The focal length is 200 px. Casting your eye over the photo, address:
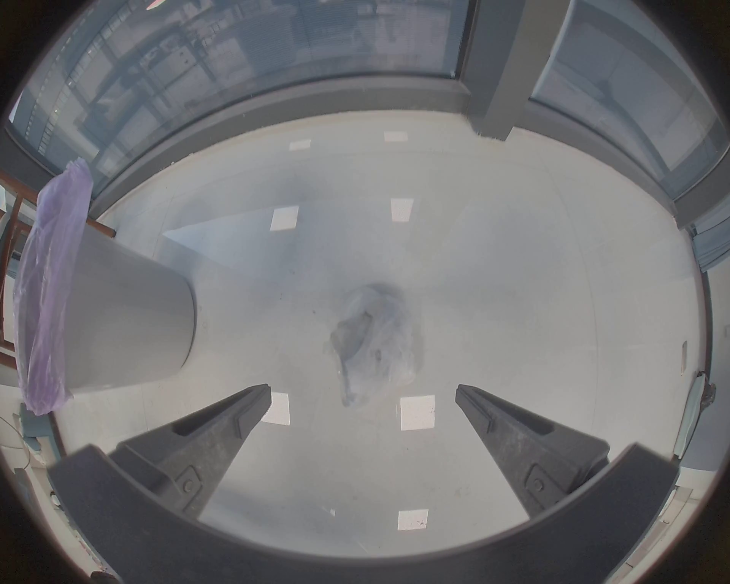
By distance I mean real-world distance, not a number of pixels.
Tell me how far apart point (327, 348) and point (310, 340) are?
2.2 cm

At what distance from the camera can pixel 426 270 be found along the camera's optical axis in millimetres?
219

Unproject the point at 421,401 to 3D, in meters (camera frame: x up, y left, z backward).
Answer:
(-0.114, -0.061, -0.188)

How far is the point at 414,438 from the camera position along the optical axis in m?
0.18

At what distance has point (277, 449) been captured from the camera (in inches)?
7.38

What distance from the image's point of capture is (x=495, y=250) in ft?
0.71

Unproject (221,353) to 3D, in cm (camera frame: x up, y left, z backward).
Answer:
(-7.8, 18.6, -21.9)

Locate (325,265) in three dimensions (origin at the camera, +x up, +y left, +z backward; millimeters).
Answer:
(33, 46, -232)

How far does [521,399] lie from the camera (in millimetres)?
173

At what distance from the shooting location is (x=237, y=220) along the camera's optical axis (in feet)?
0.85

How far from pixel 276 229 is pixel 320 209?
0.07 meters

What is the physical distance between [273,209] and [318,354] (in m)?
0.21

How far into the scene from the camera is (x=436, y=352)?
0.648ft

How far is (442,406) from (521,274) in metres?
0.18

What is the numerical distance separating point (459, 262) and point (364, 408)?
19.7 centimetres

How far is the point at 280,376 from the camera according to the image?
0.680 feet

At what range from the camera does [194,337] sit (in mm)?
227

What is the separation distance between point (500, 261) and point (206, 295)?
15.64 inches
